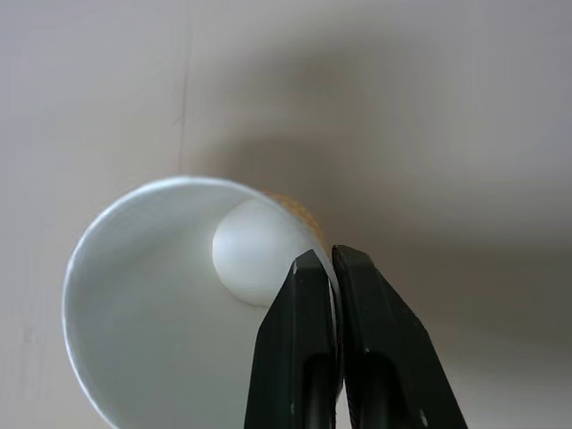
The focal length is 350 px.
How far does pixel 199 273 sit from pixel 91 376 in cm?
6.4

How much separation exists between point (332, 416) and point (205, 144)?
0.17 meters

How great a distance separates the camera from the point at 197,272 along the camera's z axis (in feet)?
0.46

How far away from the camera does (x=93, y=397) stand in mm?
78

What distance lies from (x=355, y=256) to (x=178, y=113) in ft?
0.56

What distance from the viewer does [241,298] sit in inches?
5.87

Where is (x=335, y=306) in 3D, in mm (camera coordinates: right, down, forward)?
(10, 19, 73)

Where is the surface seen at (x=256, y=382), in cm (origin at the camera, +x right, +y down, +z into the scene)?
(-0.5, 2.9, 6.1)

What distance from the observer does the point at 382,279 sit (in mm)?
74

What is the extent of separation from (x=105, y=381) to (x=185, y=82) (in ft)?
0.59

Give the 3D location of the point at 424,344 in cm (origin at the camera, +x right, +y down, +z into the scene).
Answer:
(2.5, 2.3, 6.3)

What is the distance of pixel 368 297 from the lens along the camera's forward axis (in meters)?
0.07

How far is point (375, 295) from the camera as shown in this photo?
6.9 centimetres

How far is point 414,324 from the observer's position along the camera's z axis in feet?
0.22

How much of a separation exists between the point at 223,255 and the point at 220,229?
0.036 ft

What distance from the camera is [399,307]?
0.07 metres

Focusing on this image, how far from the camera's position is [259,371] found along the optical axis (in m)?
0.06

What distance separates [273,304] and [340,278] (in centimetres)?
1.5
